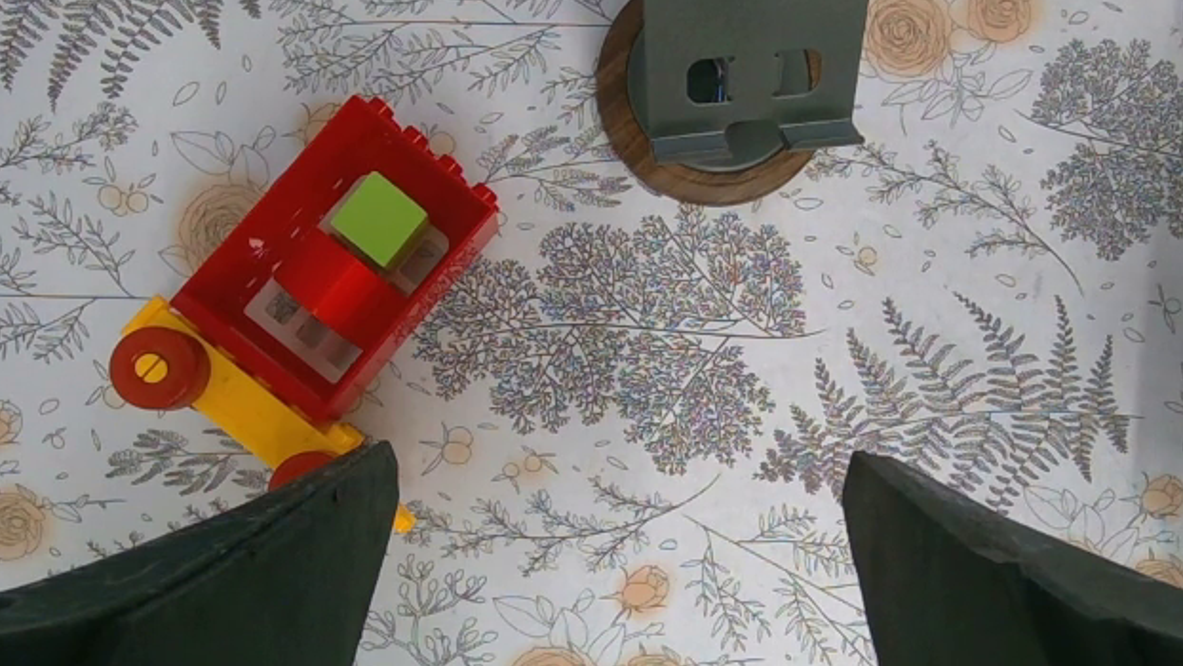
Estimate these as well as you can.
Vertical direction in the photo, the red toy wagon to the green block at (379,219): up.
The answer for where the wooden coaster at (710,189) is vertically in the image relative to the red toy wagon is up.
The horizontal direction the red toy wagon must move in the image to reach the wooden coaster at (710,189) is right.
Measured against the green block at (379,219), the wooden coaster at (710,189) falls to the right in the image.
